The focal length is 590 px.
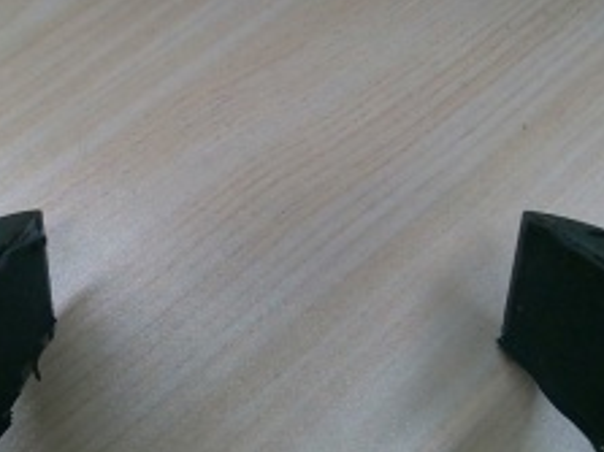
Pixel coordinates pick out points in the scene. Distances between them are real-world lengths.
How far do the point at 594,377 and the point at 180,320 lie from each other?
0.211 feet

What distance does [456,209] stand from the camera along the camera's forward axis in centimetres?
12.2

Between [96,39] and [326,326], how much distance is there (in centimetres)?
8.4

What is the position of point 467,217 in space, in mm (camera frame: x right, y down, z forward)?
(32, -2, 122)

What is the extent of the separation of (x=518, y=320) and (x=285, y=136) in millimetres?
57

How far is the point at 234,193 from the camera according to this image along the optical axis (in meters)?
0.118

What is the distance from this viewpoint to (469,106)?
0.134 m

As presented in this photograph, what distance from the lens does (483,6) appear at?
149 millimetres

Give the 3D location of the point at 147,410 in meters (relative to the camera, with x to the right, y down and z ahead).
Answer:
(-0.026, 0.031, 0.098)

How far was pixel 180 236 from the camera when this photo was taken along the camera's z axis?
11.2 centimetres

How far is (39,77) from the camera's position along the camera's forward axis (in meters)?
0.125

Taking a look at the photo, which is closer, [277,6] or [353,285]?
[353,285]

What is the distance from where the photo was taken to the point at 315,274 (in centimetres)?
11.2

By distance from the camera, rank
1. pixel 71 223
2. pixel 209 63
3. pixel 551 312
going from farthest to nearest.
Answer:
pixel 209 63 > pixel 71 223 > pixel 551 312

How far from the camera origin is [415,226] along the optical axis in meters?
0.119

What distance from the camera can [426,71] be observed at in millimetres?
137

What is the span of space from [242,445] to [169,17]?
0.097 m

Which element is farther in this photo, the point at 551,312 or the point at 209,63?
the point at 209,63

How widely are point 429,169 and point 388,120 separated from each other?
0.014m

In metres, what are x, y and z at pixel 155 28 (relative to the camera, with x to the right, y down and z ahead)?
(-0.035, -0.047, 0.135)

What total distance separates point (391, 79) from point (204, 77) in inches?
1.65

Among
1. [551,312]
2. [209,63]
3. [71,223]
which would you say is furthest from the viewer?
[209,63]
